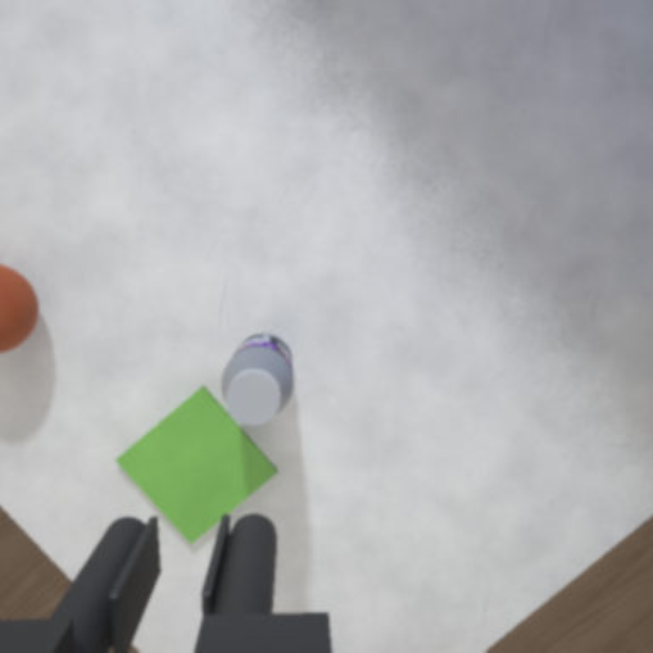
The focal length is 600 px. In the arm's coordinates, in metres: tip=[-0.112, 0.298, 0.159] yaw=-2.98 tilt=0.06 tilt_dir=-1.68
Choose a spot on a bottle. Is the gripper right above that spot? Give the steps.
Bottle: at (255, 385)
Spot straight below the gripper: (244, 396)
Error right in the picture ≈ 0.006 m
Error up in the picture ≈ 0.007 m
Picture right, in the arm's axes = (cos(yaw), sin(yaw)) = (cos(-2.98), sin(-2.98)) = (-0.987, -0.161)
Picture up, in the arm's axes = (-sin(yaw), cos(yaw)) = (0.161, -0.987)
Move = error right × picture right + error up × picture up = 0.006 × (-0.987, -0.161) + 0.007 × (0.161, -0.987) = (-0.005, -0.008) m
Target = tip + move = (-0.112, 0.298) + (-0.005, -0.008) = (-0.117, 0.290) m
Length of the move = √((-0.005)² + (-0.008)²) = 0.009 m
Lined up (within 0.02 m)? 0.009 < 0.02, so yes
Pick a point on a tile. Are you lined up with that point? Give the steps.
Tile: at (196, 465)
Spot straight below the gripper: (244, 396)
Error right in the picture ≈ -0.051 m
Error up in the picture ≈ -0.081 m
Picture right, in the arm's axes = (cos(yaw), sin(yaw)) = (cos(-2.98), sin(-2.98)) = (-0.987, -0.161)
Picture up, in the arm's axes = (-sin(yaw), cos(yaw)) = (0.161, -0.987)
Move = error right × picture right + error up × picture up = -0.051 × (-0.987, -0.161) + (-0.081) × (0.161, -0.987) = (0.037, 0.088) m
Target = tip + move = (-0.112, 0.298) + (0.037, 0.088) = (-0.075, 0.386) m
Length of the move = √(0.037² + 0.088²) = 0.095 m
Lined up (within 0.02 m)? 0.095 ≥ 0.02, so no
